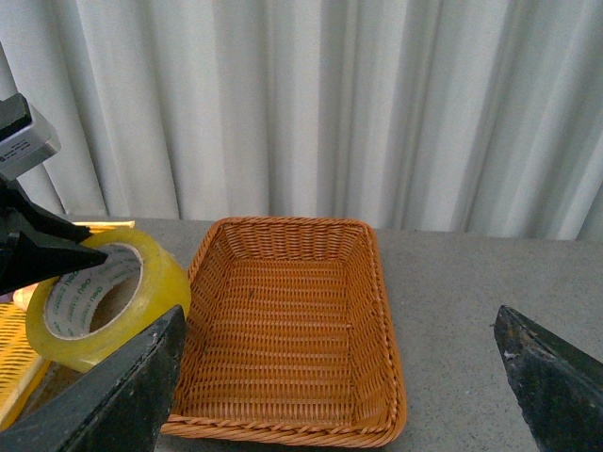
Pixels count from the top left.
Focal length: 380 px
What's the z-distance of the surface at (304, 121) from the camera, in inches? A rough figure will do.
24 inches
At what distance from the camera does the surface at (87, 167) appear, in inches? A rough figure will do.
27 inches
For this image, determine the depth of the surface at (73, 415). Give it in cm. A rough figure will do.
6 centimetres
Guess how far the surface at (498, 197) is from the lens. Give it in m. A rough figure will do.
0.68 metres
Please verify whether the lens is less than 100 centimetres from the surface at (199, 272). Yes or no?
yes
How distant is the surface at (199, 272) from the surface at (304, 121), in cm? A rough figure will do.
30 centimetres
